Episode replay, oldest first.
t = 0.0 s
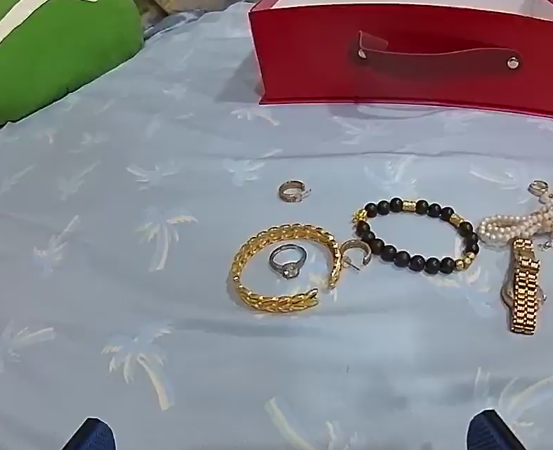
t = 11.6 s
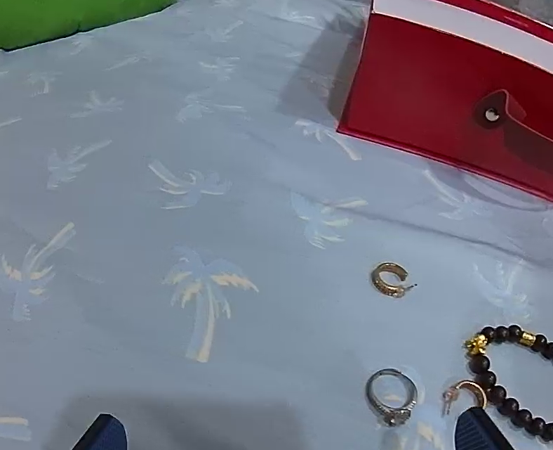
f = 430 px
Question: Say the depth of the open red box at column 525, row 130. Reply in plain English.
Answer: In camera coordinates, the open red box at column 525, row 130 has a depth of 0.228m.

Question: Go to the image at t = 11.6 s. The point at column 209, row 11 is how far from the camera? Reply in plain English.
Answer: From where the picture was taken, the point at column 209, row 11 is about 0.456m away.

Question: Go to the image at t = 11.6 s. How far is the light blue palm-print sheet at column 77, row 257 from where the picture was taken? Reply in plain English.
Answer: The distance from the camera to the light blue palm-print sheet at column 77, row 257 is 0.192m.

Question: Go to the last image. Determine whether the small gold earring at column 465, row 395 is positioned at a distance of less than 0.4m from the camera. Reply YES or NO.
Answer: YES

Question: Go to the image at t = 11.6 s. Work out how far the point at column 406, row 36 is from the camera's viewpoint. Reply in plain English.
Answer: The depth of the point at column 406, row 36 is 0.247m.

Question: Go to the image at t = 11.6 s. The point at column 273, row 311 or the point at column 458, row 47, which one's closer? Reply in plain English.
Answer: Of the point at column 458, row 47 and the point at column 273, row 311, the camera is closer to the point at column 273, row 311.

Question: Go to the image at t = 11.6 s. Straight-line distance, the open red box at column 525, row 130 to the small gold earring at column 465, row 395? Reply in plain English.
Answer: The direct distance between the open red box at column 525, row 130 and the small gold earring at column 465, row 395 works out to 0.164m.

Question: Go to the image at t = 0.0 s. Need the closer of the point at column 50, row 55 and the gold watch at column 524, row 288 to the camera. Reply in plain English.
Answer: Of the point at column 50, row 55 and the gold watch at column 524, row 288, the lower depth value goes to the gold watch at column 524, row 288.

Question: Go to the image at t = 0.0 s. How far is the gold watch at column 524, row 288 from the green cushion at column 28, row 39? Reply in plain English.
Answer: Going straight from the gold watch at column 524, row 288 to the green cushion at column 28, row 39 covers 0.656m.

